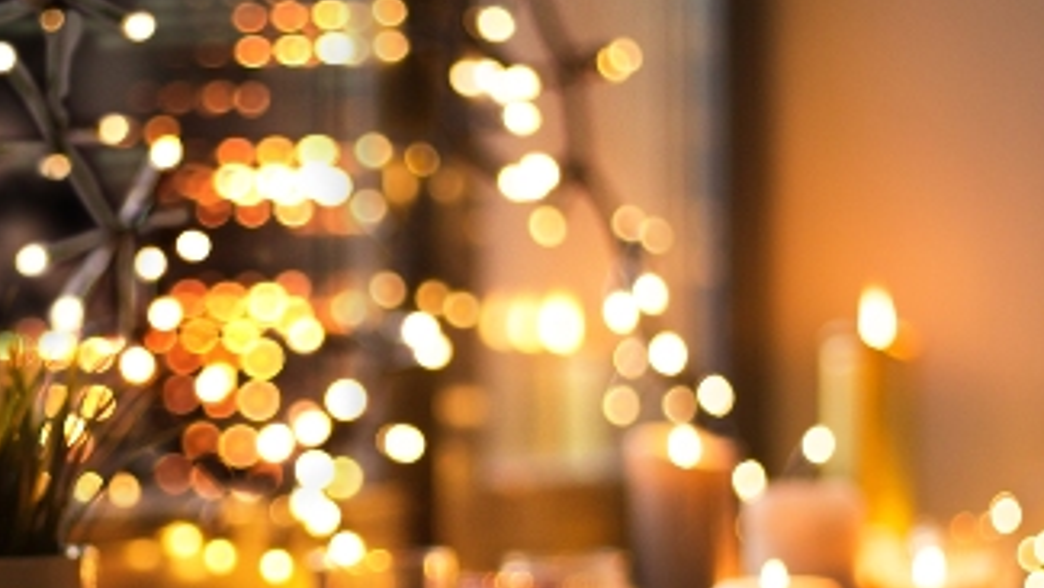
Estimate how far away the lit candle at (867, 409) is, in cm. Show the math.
Edge pixels: (866, 287), (880, 531)
Physical span: about 21.8 cm
Span in pixels = sqrt((880 - 866)^2 + (531 - 287)^2) = 244 px
Focal length: about 2700 px
Distance = focal length * physical span / span in pixels = 2700 * 21.8 / 244 = 241.2 cm
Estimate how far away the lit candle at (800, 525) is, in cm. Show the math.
Edge pixels: (739, 532), (861, 532)
Physical span: about 9.7 cm
Span in pixels = 861 - 739 = 122 px
Distance = focal length * physical span / span in pixels = 2700 * 9.7 / 122 = 214.7 cm
